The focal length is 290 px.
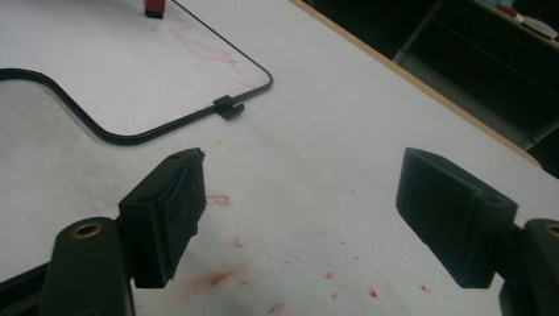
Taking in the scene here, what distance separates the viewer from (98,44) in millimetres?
216

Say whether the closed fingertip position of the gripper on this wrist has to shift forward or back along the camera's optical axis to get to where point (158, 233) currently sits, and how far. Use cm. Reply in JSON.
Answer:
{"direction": "back", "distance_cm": 4.5}

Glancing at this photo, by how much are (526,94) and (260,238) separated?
1.773 metres

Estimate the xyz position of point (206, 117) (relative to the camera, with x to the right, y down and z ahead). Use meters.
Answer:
(-0.053, -0.029, 0.209)

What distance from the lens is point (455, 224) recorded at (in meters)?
0.077

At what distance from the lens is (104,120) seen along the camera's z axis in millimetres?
173

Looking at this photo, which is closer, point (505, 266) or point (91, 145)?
point (505, 266)

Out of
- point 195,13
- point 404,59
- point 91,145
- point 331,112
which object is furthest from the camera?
point 404,59

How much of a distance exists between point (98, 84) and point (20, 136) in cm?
5.8

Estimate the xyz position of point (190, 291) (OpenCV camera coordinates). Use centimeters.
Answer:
(-4.1, 6.1, 13.1)

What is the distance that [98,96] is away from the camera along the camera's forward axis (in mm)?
183

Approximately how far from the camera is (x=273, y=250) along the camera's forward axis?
0.525 ft

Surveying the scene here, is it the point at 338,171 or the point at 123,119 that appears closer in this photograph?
the point at 123,119

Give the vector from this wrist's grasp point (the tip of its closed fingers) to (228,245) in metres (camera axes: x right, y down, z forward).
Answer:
(-0.036, 0.040, 0.040)

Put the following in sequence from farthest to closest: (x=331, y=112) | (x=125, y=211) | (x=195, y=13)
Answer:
(x=195, y=13) > (x=331, y=112) > (x=125, y=211)

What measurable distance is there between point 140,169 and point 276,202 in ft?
0.271

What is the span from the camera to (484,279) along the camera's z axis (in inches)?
2.89

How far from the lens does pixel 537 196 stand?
0.331 m

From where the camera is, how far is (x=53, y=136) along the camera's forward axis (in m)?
0.155

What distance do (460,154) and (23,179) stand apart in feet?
1.252

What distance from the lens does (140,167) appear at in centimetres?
16.2

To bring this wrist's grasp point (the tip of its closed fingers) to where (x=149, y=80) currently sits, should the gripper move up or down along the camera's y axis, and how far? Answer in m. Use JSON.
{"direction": "up", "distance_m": 0.063}

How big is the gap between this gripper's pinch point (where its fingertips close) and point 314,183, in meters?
0.097

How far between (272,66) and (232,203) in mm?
175

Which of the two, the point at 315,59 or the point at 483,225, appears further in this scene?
the point at 315,59

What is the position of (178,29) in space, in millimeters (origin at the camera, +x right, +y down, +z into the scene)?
(-96, -122, 272)

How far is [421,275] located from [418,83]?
1.110 ft
